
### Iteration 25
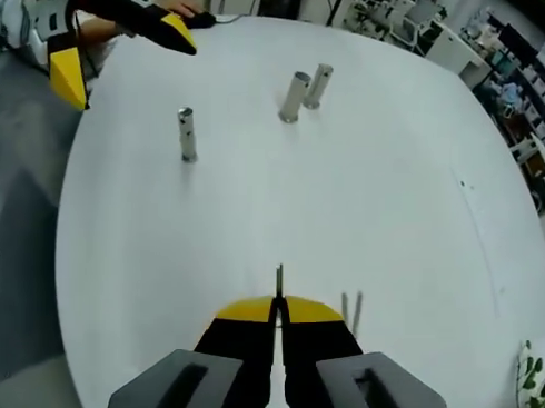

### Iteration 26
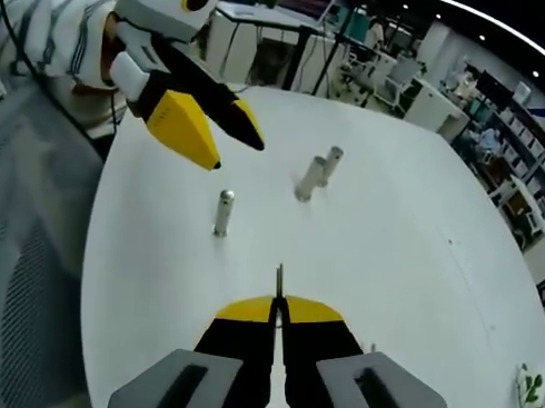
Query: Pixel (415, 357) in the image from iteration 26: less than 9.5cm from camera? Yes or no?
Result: No

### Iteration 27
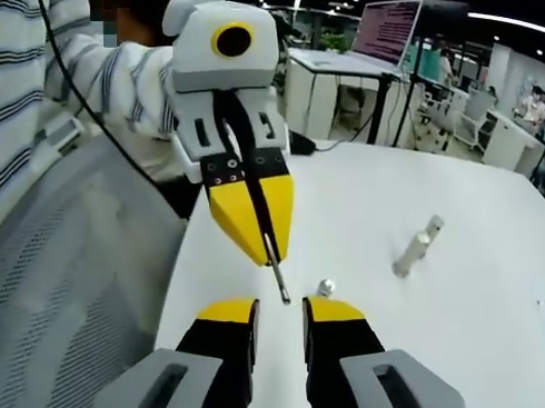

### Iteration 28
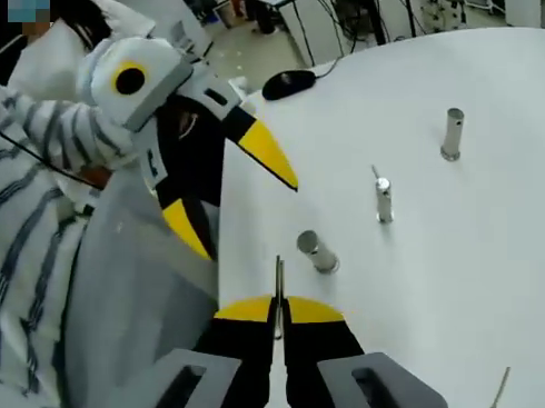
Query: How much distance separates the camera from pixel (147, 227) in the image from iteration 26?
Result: ~23.2cm
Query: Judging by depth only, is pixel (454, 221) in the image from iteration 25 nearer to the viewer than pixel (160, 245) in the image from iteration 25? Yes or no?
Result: No
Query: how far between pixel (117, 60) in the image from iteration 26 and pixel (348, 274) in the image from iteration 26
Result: ~30.4cm
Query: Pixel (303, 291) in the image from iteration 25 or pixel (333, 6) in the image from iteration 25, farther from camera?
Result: Pixel (333, 6) in the image from iteration 25
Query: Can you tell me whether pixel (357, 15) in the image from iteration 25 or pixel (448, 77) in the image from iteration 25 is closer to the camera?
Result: Pixel (448, 77) in the image from iteration 25
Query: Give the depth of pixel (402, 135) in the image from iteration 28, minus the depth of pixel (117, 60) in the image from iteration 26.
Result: 16.8cm
